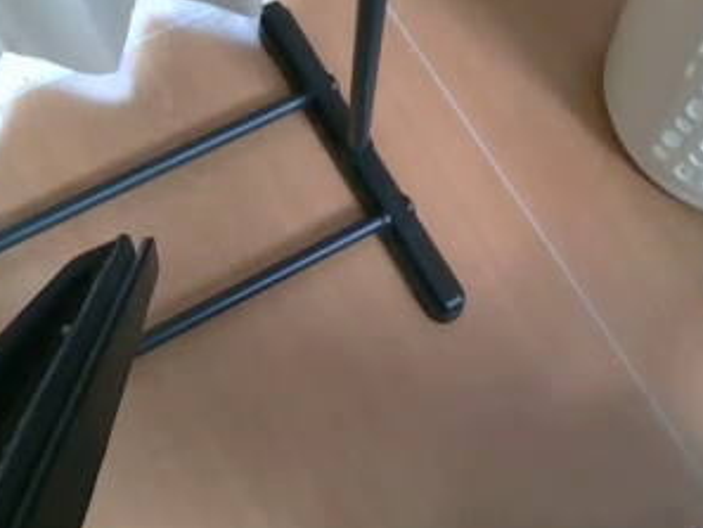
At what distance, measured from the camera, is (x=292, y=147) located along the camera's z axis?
0.858 m

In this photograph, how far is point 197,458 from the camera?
747 mm

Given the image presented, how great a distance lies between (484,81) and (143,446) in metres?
0.545

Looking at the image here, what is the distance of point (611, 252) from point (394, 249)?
0.239m

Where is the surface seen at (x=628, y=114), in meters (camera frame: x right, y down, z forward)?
(0.292, -0.157, 0.811)

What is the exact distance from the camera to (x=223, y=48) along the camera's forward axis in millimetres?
898

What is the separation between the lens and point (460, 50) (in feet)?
2.979

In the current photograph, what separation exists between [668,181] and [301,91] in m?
0.409

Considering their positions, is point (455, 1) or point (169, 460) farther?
point (455, 1)

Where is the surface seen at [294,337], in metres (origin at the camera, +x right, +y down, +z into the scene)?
(-0.057, 0.074, 0.789)

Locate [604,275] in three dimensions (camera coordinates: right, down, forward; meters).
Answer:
(0.272, 0.012, 0.823)

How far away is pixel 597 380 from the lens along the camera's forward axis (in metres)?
0.786

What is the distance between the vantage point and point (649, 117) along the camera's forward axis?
76.9cm

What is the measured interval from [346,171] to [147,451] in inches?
13.83

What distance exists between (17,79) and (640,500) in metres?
0.790

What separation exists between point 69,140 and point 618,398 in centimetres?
64.4

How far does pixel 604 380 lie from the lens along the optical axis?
2.578 ft

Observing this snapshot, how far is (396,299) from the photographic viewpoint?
0.806m

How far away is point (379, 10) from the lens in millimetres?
597

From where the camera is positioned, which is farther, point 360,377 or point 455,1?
point 455,1
